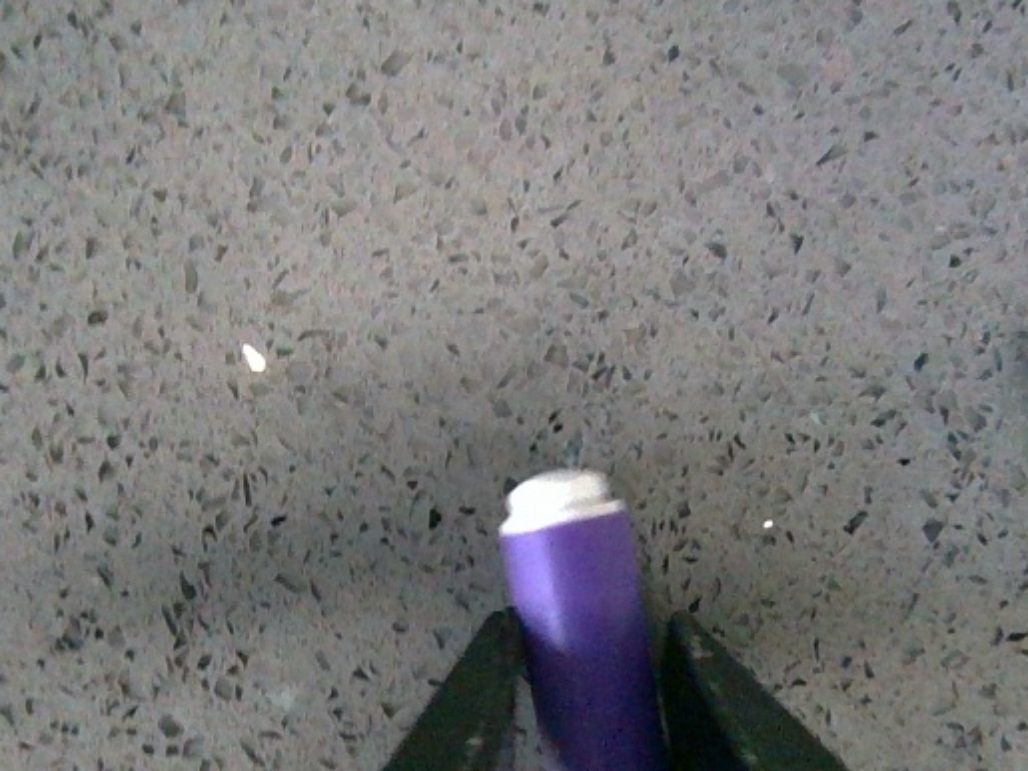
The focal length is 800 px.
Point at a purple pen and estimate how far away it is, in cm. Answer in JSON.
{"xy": [569, 550], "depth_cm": 9.0}
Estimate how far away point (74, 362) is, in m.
0.10
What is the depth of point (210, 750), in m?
0.10
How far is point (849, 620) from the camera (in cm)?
10.6
